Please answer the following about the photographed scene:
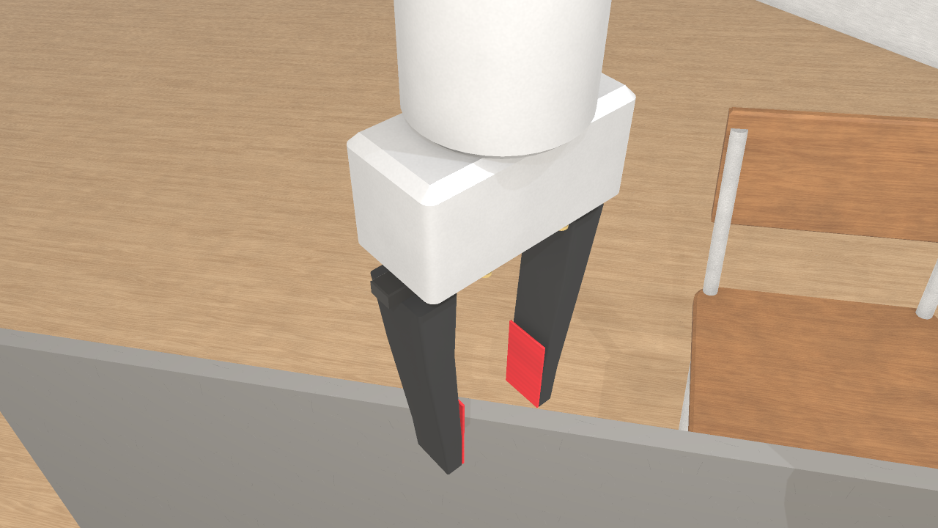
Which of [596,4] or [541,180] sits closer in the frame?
[596,4]

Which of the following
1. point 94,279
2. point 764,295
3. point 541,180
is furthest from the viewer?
point 94,279

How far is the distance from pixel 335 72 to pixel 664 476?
3.06 m

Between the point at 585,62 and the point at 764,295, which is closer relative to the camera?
the point at 585,62

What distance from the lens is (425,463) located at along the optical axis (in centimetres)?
69.8

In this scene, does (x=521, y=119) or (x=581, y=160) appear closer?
(x=521, y=119)

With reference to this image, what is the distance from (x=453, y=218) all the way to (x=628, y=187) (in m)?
2.47

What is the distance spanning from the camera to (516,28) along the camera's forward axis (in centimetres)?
17.9

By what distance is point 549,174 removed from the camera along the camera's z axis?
0.23 meters

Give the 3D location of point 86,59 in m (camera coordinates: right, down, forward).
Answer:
(-1.822, -0.971, 3.699)

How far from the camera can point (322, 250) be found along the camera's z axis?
2.44 m

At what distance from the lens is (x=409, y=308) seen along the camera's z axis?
236 mm

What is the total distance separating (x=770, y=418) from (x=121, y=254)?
2042mm

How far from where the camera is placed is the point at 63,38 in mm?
3920

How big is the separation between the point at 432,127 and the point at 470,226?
0.03m

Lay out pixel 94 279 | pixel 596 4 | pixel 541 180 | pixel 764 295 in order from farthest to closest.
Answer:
1. pixel 94 279
2. pixel 764 295
3. pixel 541 180
4. pixel 596 4

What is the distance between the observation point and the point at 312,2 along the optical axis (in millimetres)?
4087

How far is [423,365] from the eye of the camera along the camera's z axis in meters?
0.25

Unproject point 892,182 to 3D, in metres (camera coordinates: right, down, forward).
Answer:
(0.699, -0.134, 1.283)

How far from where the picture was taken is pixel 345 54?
3.56m

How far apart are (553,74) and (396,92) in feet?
10.31

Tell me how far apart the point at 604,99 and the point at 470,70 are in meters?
0.06

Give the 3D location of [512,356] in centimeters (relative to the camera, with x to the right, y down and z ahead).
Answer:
(1.9, 4.0, 33.3)
